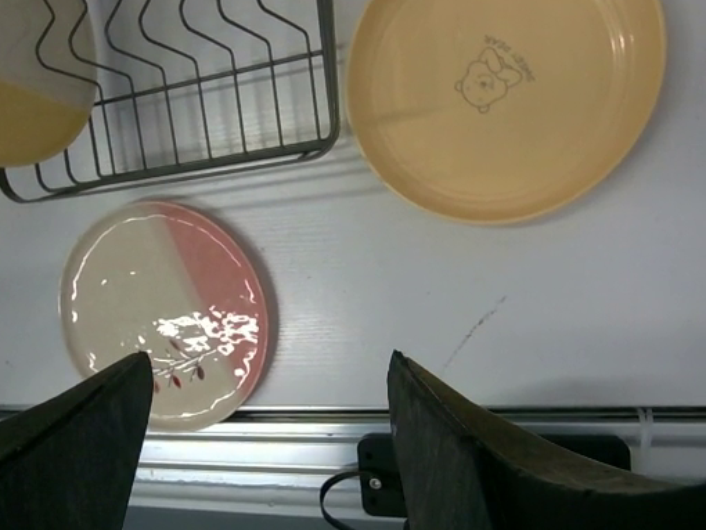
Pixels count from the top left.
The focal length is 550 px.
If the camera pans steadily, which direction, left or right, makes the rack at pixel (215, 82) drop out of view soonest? right
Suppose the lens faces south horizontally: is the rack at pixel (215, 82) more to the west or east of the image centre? east
